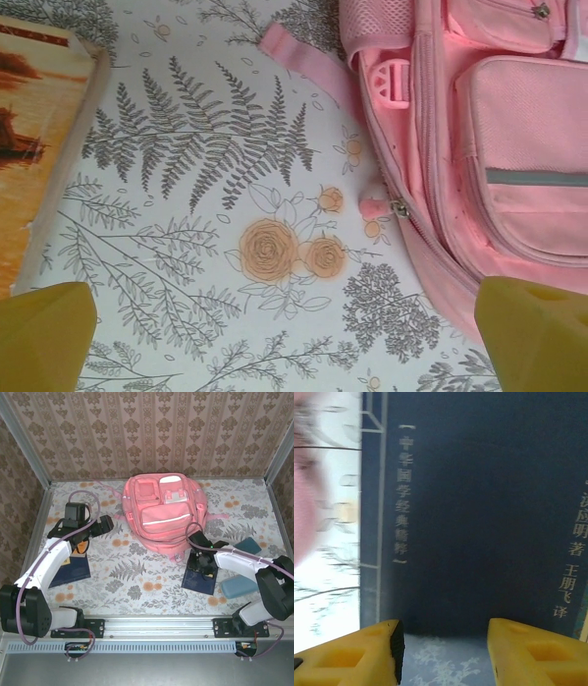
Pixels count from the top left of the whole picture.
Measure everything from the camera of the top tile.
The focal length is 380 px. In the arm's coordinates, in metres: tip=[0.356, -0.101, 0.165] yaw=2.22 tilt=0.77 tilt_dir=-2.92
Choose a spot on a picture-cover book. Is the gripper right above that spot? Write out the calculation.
Picture-cover book: pixel (9, 147)
Going straight down, the gripper lands at: (192, 269)
Gap right in the image ≈ -0.094 m
Gap up in the image ≈ 0.061 m
Image right, in the arm's axes = (cos(yaw), sin(yaw)) = (cos(2.22), sin(2.22)) = (-0.605, 0.797)
Image up, in the arm's axes = (-sin(yaw), cos(yaw)) = (-0.797, -0.605)
Move = gap right × image right + gap up × image up = -0.094 × (-0.605, 0.797) + 0.061 × (-0.797, -0.605) = (0.008, -0.112) m
New position = tip + move = (0.356, -0.101) + (0.008, -0.112) = (0.364, -0.213) m
Length of the move = √(0.008² + (-0.112)²) = 0.112 m
Lined up (within 0.02 m)? 0.112 ≥ 0.02, so no
